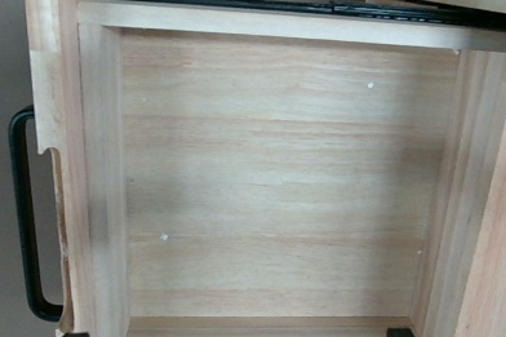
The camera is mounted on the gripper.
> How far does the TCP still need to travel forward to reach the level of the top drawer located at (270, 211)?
26.1 centimeters.
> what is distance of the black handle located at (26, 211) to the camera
34.9 centimeters.
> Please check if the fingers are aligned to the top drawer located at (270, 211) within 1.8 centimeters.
Nope.
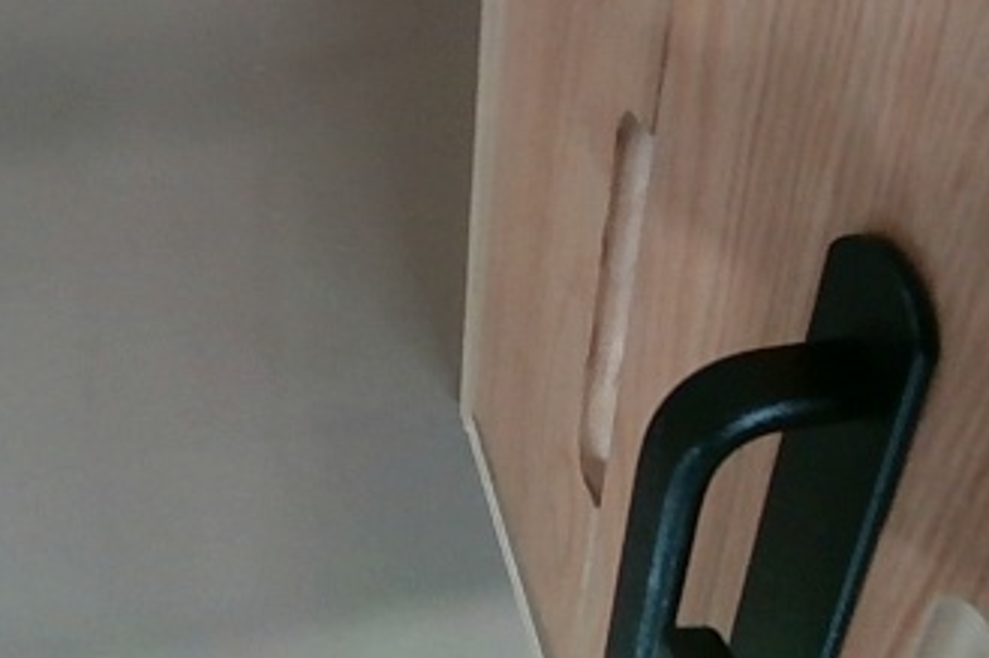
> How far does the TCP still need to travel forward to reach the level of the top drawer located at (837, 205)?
3.7 centimeters.
